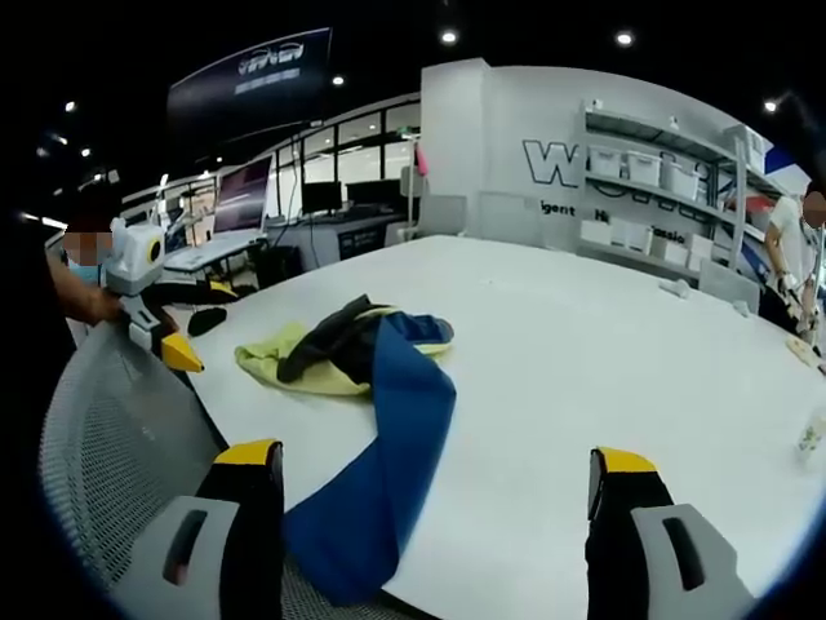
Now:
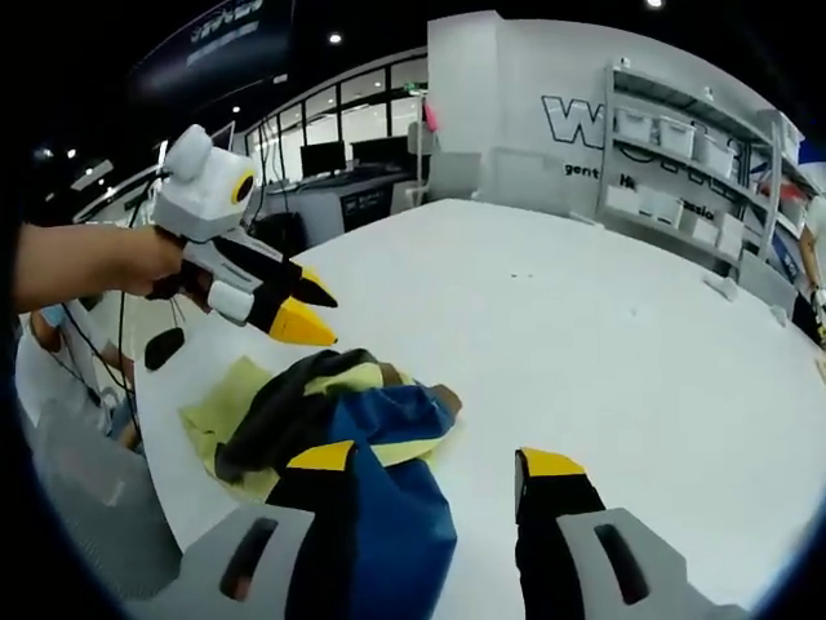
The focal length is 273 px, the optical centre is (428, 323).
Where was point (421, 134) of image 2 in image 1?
[412, 178]
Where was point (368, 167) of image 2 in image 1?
[363, 207]
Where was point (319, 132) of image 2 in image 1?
[316, 171]
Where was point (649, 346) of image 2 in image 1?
[593, 318]
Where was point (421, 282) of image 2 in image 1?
[421, 285]
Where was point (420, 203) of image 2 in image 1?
[411, 239]
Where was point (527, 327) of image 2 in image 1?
[497, 307]
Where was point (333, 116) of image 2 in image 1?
[329, 156]
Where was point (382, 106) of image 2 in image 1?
[376, 149]
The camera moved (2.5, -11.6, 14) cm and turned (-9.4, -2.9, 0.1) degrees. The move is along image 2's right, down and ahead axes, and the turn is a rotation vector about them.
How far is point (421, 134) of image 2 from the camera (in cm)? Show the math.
Same point in image 1: (412, 178)
Lens distortion: too large to triangulate
Depth by eye ~ 209.1 cm
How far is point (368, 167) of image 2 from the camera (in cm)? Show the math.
Same point in image 1: (363, 207)
Lens distortion: too large to triangulate
Depth by eye ~ 219.8 cm
